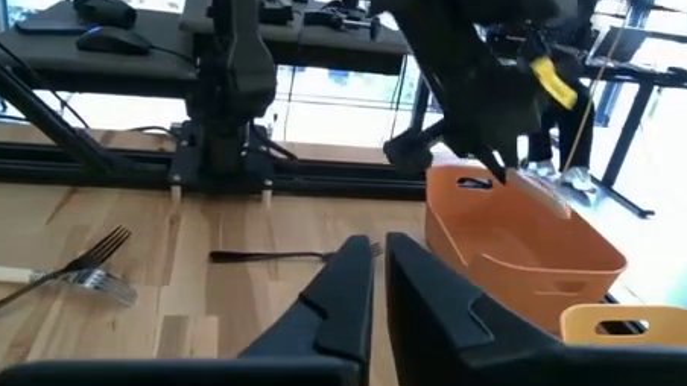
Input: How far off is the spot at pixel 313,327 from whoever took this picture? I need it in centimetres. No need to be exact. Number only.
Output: 7
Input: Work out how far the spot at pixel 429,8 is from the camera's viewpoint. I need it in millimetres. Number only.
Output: 378
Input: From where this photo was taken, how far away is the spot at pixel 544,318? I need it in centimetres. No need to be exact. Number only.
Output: 44
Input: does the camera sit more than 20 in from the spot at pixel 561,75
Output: no
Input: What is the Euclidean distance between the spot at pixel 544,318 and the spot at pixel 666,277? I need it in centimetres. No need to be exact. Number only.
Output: 226
